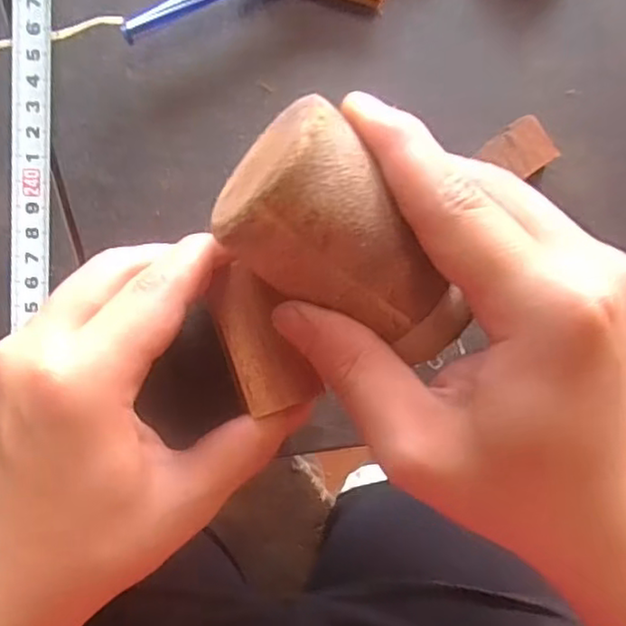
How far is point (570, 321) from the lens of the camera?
0.17m

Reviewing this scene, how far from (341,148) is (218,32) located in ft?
0.44

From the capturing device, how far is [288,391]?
221 millimetres

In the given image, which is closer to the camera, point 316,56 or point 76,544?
point 76,544

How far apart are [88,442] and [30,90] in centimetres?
16.2

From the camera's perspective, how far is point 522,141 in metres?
0.29

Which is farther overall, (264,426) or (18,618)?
(264,426)

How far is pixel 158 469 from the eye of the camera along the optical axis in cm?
19.4

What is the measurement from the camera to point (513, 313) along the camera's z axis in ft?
0.56

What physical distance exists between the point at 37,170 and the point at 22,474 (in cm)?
14.0

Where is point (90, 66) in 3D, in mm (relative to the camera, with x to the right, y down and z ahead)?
(-91, -97, 271)

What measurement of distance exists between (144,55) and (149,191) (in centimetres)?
5.4

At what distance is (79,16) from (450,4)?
0.506ft

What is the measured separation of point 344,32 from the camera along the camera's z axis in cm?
29.3

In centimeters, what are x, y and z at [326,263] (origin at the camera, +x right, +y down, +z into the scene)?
(0.3, -1.2, 18.4)

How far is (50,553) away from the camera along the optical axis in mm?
171

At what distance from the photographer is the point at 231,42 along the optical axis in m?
0.28

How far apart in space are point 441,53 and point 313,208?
0.513ft

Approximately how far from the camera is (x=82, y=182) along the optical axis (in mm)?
266

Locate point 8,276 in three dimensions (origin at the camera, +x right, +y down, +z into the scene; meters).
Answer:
(-0.124, -0.014, 0.255)

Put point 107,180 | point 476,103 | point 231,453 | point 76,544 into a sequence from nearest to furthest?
point 76,544, point 231,453, point 107,180, point 476,103

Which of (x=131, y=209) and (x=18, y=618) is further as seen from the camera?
(x=131, y=209)

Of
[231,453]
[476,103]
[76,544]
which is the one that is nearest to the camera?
[76,544]
